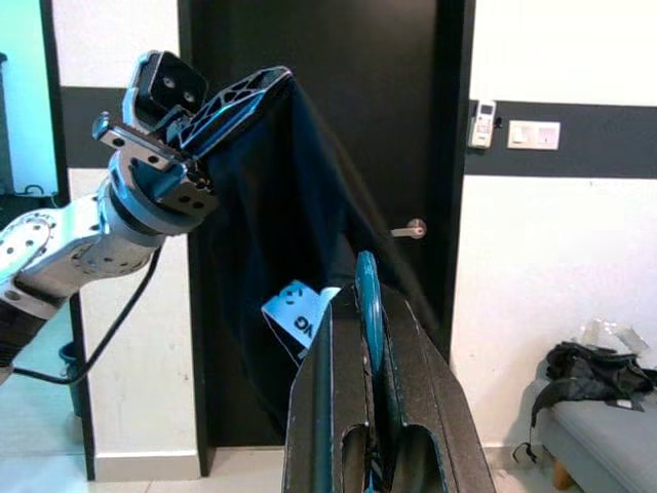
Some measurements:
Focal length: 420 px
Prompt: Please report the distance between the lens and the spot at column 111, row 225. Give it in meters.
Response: Maybe 0.273 meters.

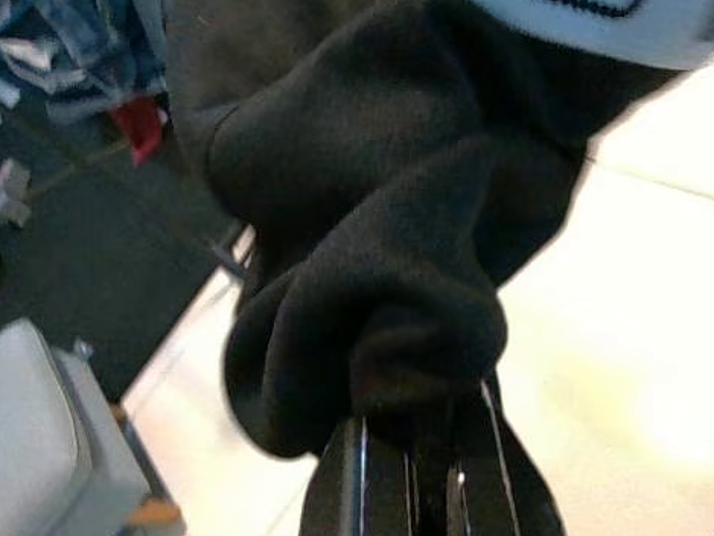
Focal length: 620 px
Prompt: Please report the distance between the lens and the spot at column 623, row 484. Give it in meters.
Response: Maybe 0.809 meters.

